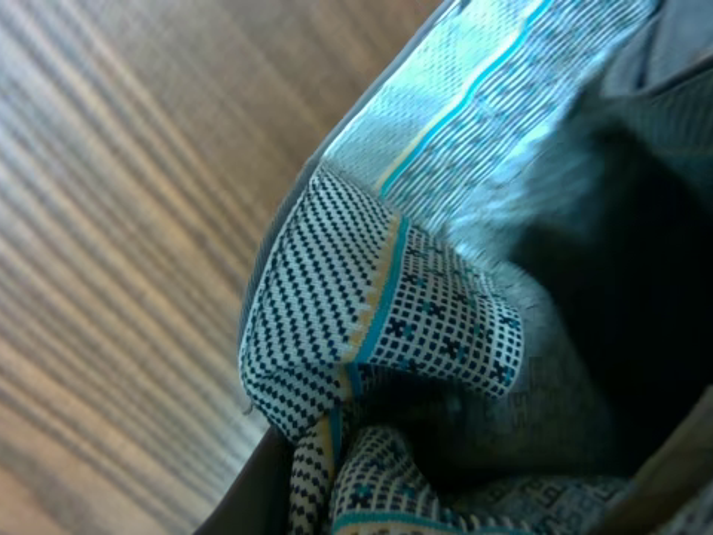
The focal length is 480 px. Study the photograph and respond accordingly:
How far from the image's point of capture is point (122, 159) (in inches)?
4.96

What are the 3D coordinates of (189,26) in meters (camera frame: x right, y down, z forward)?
(-0.042, -0.061, 0.118)

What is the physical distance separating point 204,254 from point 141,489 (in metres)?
0.099

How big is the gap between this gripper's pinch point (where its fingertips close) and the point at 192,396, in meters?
0.084

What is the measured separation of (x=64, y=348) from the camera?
0.144 meters

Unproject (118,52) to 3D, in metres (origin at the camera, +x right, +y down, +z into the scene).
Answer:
(-0.060, -0.054, 0.116)

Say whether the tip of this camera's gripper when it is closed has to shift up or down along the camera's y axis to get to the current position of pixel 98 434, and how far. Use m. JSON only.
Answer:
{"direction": "down", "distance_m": 0.024}

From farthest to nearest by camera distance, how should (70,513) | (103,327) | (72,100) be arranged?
(70,513), (103,327), (72,100)

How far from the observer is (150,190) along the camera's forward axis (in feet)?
0.430

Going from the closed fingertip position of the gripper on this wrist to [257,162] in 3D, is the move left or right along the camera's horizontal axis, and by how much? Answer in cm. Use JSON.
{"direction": "left", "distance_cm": 2.0}

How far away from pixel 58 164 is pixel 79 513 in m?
0.131

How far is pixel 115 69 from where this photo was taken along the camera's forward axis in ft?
0.384

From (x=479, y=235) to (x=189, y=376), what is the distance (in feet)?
0.355

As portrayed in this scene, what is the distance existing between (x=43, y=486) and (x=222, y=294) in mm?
99

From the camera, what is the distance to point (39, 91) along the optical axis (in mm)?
114

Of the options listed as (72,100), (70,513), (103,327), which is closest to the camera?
(72,100)

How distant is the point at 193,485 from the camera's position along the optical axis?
0.179m

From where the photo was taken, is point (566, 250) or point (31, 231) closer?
point (31, 231)

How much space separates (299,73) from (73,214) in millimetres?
74

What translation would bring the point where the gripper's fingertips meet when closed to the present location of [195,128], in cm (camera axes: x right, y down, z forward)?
(-3.6, -7.2, 3.3)

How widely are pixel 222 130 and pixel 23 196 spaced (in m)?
0.057

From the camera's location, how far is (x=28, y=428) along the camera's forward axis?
0.497 feet

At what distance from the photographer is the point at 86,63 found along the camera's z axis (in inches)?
4.52

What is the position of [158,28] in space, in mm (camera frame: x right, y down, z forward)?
(-49, -59, 116)

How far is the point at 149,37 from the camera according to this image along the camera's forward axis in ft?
0.382

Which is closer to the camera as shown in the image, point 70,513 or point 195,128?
point 195,128
